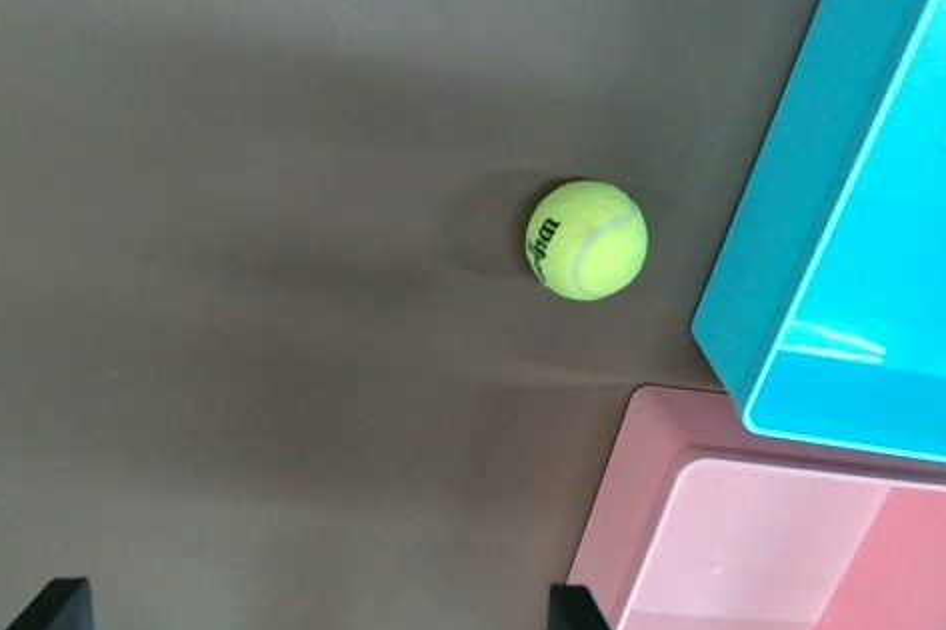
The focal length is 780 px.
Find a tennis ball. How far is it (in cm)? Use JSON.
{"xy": [585, 239], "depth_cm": 41.3}
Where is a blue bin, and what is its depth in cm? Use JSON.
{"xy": [825, 221], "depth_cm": 37.9}
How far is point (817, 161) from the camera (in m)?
0.40
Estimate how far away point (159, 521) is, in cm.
55.7
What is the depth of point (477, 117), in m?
0.45
